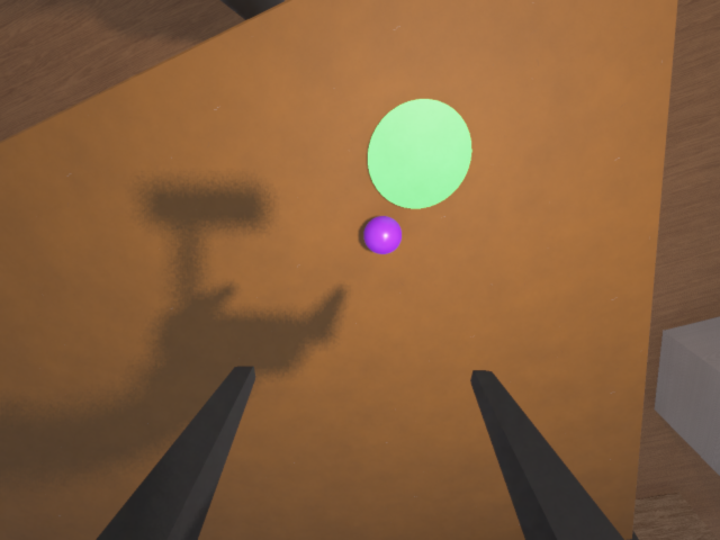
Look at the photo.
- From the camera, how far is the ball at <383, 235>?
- approx. 303 millimeters
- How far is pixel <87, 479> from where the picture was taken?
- approx. 566 millimeters
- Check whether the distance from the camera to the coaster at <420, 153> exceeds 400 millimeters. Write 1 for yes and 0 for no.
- 0
